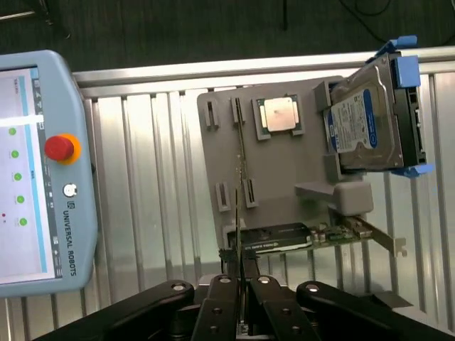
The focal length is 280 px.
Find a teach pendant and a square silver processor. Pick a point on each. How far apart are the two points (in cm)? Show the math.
Teach pendant: pixel (35, 171), depth ≈ 34.0 cm
Square silver processor: pixel (279, 116), depth ≈ 36.7 cm
Gap across the image ≈ 31.1 cm
Depth gap = 36.7 − 34.0 = 2.7 cm
Straight-line distance = √(gap across the image² + depth gap²) = √(31.1² + 2.7²) = 31.2 cm
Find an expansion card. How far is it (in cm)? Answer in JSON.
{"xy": [306, 238], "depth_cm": 31.1}
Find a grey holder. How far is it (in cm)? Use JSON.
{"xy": [284, 171], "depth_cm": 38.1}
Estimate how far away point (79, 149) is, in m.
0.334
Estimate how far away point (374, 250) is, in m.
0.401
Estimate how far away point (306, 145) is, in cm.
38.2
